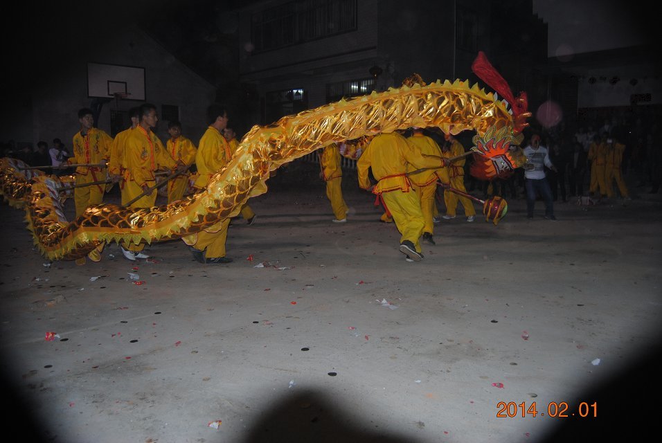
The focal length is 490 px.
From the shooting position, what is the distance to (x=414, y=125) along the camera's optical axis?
4301mm

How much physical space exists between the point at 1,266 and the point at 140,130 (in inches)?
94.8

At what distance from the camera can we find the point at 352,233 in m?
8.30

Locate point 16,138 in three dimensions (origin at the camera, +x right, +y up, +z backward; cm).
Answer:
(-1275, 338, -1986)

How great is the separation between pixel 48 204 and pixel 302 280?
3309 mm

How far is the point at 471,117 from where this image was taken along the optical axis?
4395 millimetres

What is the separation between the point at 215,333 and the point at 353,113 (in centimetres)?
216

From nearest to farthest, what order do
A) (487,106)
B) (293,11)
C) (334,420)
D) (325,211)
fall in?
(334,420), (487,106), (325,211), (293,11)

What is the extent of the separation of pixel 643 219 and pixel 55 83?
66.8ft

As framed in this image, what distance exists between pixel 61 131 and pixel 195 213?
58.6 feet

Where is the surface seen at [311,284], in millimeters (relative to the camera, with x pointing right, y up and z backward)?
(-207, -666, -5152)

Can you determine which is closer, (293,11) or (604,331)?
(604,331)

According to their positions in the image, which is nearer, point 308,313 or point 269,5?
point 308,313

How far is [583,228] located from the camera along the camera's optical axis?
8516 mm

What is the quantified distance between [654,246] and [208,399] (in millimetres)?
6663

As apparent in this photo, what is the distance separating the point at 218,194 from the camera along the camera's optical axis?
15.1 ft

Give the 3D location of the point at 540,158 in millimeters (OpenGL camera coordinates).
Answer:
(4099, 1226, -9594)

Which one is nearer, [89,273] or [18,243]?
[89,273]

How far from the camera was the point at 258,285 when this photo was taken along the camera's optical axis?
16.9 feet

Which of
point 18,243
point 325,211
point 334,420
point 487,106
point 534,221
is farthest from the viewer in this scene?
point 325,211

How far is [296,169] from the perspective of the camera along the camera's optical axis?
62.2ft

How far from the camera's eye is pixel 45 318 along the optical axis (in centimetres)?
413

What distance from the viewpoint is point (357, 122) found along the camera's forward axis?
13.9 ft
